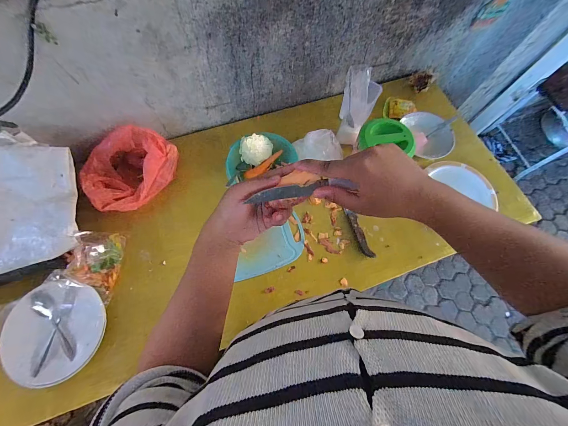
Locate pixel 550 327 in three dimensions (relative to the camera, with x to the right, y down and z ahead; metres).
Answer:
(0.265, 0.114, 0.258)

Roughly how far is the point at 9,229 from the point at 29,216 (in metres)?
0.042

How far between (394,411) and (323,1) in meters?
0.744

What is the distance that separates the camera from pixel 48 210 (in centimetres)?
56.1

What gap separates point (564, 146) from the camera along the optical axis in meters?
1.442

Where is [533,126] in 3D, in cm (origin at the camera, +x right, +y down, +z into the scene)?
(152.4, -52.5, 158.3)

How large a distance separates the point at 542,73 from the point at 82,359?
1623 mm

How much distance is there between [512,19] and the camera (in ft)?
2.663

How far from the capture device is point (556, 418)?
0.163 m

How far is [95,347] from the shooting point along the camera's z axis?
55.6cm

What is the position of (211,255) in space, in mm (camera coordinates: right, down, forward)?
(-95, 57, 343)

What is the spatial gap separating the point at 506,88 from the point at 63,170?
1.536m

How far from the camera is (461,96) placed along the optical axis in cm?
107.3

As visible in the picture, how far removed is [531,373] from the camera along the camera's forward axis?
0.659ft

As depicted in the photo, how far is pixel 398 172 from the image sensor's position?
28.0 centimetres

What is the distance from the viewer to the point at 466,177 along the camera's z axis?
75.5 centimetres

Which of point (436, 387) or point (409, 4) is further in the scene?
point (409, 4)

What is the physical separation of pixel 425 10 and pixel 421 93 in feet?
0.793

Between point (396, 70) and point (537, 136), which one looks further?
point (537, 136)

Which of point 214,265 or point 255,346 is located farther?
point 214,265

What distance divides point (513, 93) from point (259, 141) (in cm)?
108.7

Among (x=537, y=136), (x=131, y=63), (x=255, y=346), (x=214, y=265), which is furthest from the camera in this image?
(x=537, y=136)

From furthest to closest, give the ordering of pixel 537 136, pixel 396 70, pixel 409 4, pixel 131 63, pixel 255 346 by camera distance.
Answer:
pixel 537 136
pixel 396 70
pixel 409 4
pixel 131 63
pixel 255 346
